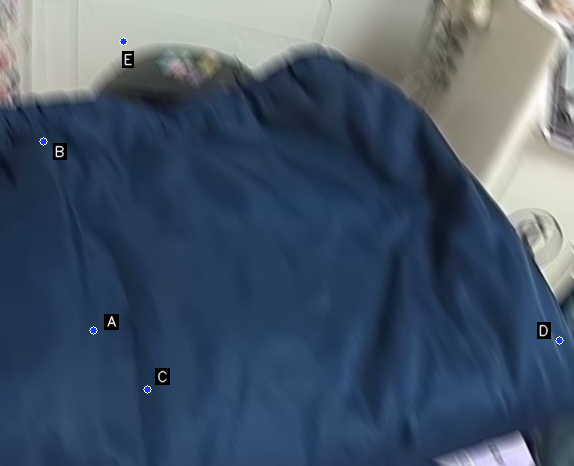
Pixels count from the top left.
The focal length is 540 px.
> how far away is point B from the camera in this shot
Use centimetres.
29.4 centimetres
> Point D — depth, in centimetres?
28.4 centimetres
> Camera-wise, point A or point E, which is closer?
point A
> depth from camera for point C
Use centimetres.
20.5 centimetres
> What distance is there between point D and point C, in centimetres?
22.9 centimetres
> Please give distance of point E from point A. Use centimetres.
127.2 centimetres
